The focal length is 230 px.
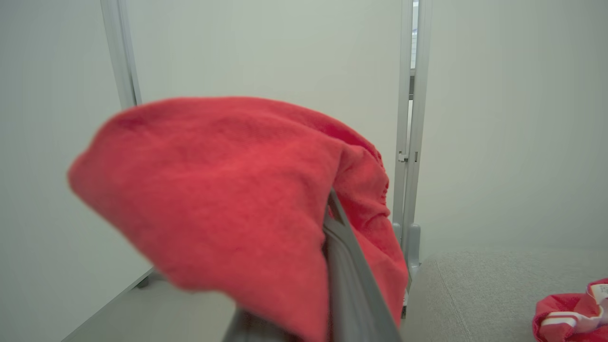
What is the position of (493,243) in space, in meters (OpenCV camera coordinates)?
(0.663, 0.253, 0.780)

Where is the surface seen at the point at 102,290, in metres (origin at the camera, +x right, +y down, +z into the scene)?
(-0.629, 0.377, 0.704)

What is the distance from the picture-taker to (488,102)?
0.689 meters

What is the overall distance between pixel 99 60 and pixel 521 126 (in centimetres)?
132.0

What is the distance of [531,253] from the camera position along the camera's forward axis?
1.410ft

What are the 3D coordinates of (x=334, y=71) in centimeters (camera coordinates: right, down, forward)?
(10.5, -32.2, 74.9)

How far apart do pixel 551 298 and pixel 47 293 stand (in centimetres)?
102.1

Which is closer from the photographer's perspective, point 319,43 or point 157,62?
point 319,43

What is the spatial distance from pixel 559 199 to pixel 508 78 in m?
0.431

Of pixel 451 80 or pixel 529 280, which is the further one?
pixel 451 80

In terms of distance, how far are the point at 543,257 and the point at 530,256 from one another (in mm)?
19

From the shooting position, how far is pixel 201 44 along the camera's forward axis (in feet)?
2.605

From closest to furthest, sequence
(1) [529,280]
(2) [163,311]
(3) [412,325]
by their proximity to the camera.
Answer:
(1) [529,280] → (3) [412,325] → (2) [163,311]

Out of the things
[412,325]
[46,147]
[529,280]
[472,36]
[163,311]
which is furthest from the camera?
[163,311]

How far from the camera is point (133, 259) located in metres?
0.814

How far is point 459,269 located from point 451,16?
0.688m

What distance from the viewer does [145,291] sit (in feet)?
2.897

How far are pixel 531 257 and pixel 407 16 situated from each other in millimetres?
686

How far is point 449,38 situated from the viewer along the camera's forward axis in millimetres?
668

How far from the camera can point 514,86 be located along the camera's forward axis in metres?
0.663

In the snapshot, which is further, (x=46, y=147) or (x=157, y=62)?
(x=157, y=62)

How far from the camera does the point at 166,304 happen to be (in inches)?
32.30

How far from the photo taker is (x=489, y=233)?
30.54 inches
